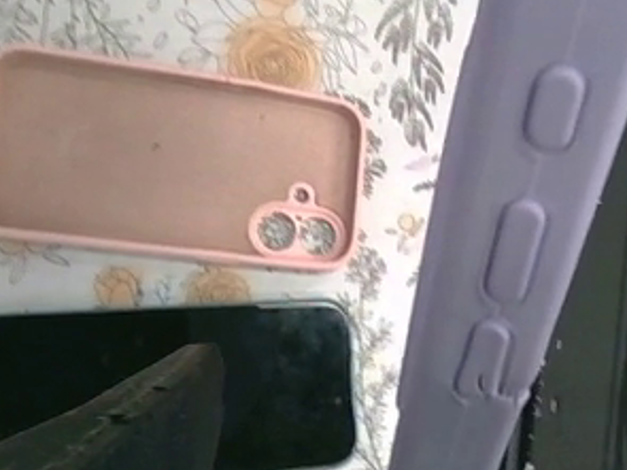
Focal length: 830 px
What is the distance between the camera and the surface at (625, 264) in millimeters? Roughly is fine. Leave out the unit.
391
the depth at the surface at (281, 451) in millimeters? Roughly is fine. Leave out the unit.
340
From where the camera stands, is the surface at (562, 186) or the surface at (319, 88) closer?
surface at (562, 186)
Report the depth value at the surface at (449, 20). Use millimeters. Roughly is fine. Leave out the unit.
388
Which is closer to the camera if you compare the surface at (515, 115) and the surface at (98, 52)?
surface at (515, 115)
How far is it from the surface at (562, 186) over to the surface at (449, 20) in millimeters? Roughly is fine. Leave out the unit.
345
